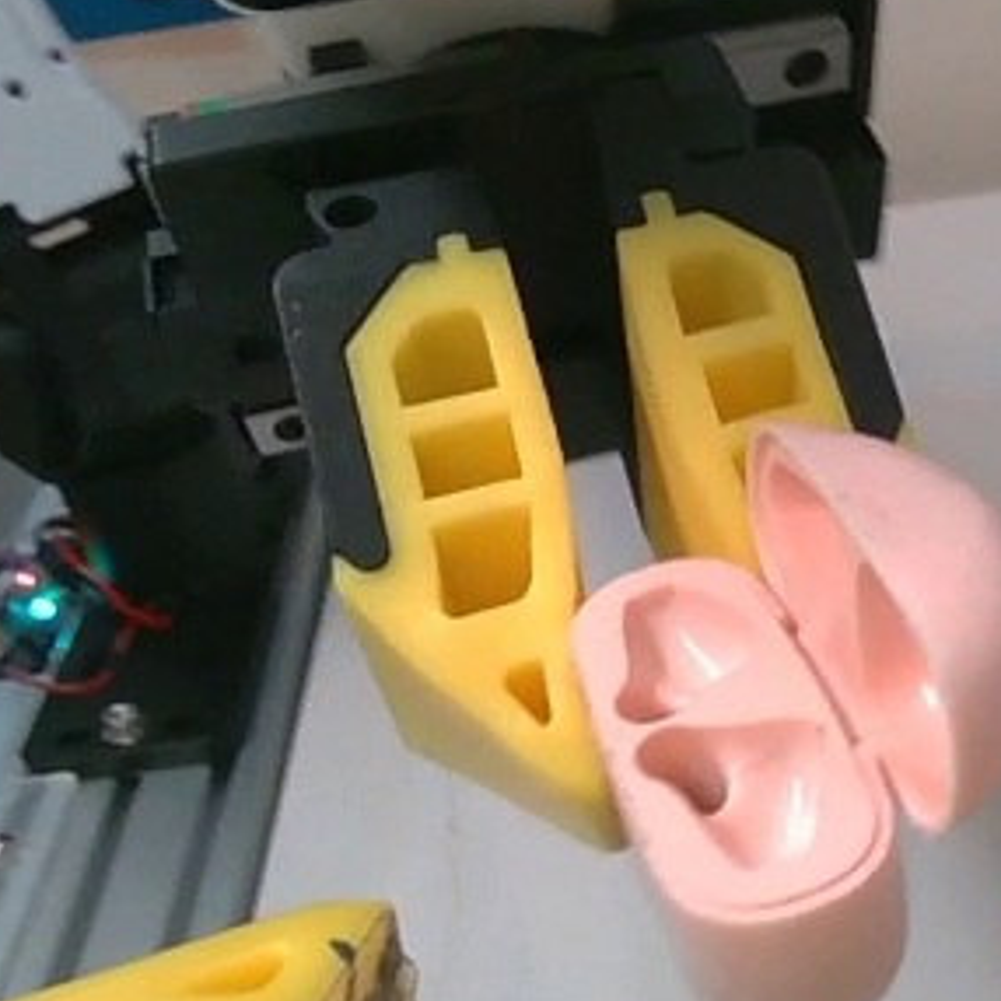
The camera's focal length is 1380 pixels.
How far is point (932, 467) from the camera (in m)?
0.122
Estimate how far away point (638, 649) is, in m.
0.132
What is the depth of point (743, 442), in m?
0.147
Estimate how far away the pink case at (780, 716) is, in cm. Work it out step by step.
True size ≈ 4.4 cm
Endpoints: (670, 916), (922, 459)
Size in pixels = √((922 − 670)² + (916 − 459)²) = 522 px
Depth = focal length × true size ÷ size in pixels = 1380 × 4.4 ÷ 522 = 11.6 cm
